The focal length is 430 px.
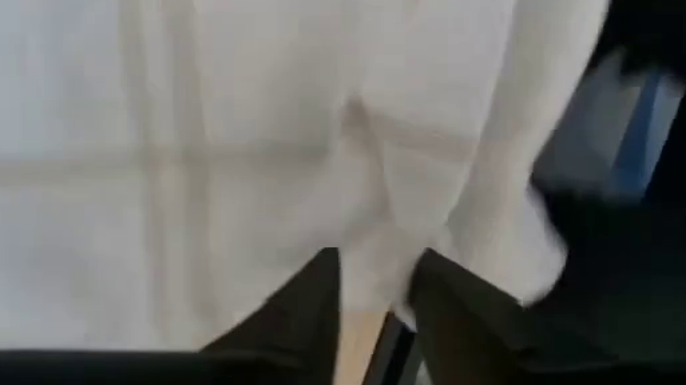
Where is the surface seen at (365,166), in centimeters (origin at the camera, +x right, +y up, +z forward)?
(0.7, 0.8, 14.0)

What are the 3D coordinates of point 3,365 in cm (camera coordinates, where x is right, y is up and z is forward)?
(-2.8, -1.4, 3.4)

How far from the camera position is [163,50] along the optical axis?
0.112 meters

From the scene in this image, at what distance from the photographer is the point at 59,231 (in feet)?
0.358

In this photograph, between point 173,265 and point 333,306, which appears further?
point 173,265

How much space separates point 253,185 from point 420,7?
0.077 meters

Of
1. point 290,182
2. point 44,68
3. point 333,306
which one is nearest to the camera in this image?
point 333,306

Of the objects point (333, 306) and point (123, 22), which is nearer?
point (333, 306)

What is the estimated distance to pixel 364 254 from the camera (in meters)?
0.141

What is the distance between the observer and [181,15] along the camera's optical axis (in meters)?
0.113

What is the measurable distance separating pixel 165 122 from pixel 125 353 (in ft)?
0.296

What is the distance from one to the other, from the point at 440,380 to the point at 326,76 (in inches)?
3.49

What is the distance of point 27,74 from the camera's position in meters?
0.101

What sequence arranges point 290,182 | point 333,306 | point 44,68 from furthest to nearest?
point 290,182 > point 44,68 > point 333,306

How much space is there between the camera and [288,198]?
13.1 cm

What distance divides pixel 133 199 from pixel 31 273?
1.26 inches

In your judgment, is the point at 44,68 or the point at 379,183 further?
the point at 379,183

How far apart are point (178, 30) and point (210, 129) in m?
0.027

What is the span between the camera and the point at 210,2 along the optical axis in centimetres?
11.5

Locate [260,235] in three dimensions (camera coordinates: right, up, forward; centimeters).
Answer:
(-2.5, -1.3, 12.9)

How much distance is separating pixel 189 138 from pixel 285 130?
2.8cm

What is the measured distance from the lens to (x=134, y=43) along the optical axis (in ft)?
0.357

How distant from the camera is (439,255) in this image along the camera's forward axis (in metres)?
0.098
